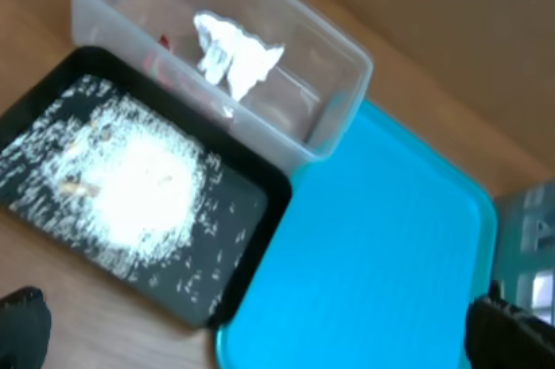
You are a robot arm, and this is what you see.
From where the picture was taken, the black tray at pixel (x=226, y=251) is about 460 mm away.
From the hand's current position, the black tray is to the left.
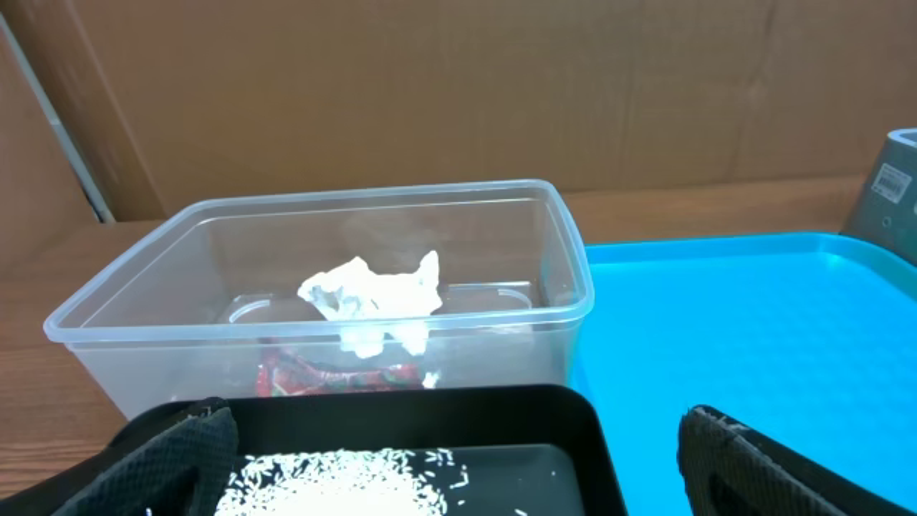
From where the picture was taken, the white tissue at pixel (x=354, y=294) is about 347 mm away.
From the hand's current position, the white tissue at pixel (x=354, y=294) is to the left.
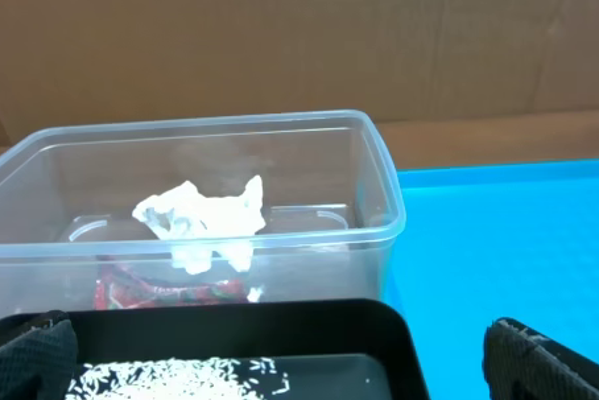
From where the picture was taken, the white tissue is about 346 mm away.
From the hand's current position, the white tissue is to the left.
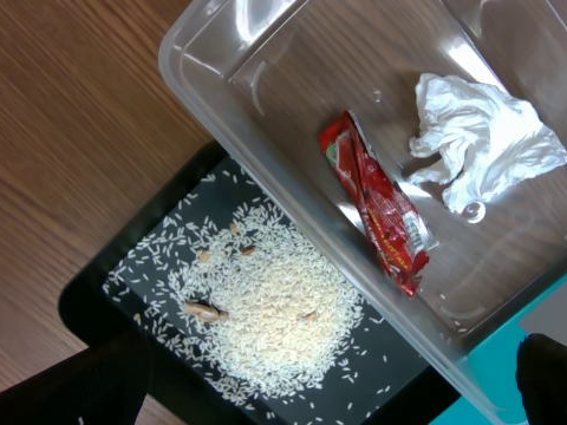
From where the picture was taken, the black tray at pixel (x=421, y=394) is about 334 mm away.
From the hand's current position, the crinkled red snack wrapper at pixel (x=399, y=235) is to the right.
